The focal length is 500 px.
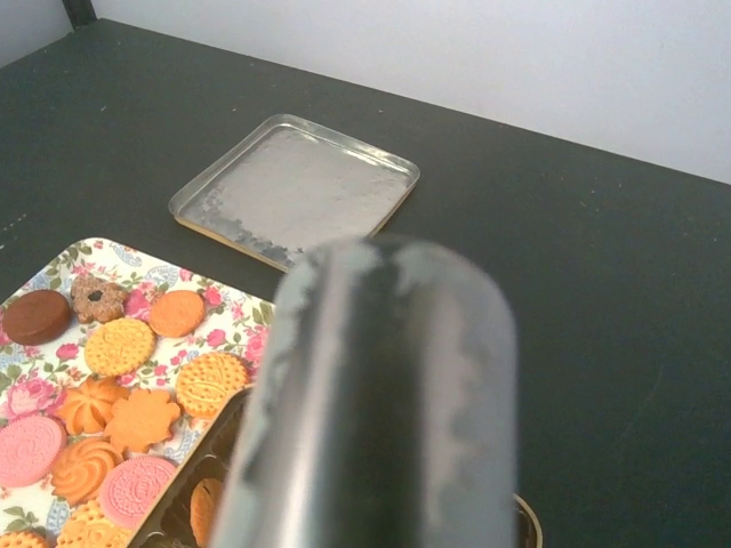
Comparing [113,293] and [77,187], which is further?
[77,187]

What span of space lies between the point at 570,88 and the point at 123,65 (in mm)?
555

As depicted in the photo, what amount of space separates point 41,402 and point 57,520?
0.274ft

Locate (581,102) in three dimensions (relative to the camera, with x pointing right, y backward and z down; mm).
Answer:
(237, -542, -189)

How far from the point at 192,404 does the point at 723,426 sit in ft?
1.185

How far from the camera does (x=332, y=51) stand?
633 millimetres

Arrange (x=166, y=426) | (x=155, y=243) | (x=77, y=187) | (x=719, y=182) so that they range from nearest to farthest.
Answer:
(x=166, y=426)
(x=155, y=243)
(x=77, y=187)
(x=719, y=182)

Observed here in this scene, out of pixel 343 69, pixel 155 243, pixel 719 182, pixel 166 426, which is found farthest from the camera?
pixel 343 69

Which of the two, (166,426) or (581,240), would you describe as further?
(581,240)

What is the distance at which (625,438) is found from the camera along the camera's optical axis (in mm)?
331

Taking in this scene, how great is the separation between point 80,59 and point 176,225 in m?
0.377

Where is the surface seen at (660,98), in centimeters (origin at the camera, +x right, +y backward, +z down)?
(30.2, -50.4, -17.9)

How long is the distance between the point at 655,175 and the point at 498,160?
6.53 inches

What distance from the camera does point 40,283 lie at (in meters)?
0.385

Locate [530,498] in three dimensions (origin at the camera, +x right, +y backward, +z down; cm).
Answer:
(10.2, -30.4, 13.9)

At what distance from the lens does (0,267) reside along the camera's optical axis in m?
0.410

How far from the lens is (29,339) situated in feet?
1.143

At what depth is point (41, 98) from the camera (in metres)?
0.586

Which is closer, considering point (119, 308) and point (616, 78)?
point (119, 308)

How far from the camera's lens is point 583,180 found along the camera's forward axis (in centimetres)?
51.2

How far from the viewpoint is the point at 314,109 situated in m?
0.587

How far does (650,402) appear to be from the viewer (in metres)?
0.350

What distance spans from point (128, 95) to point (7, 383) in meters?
0.392
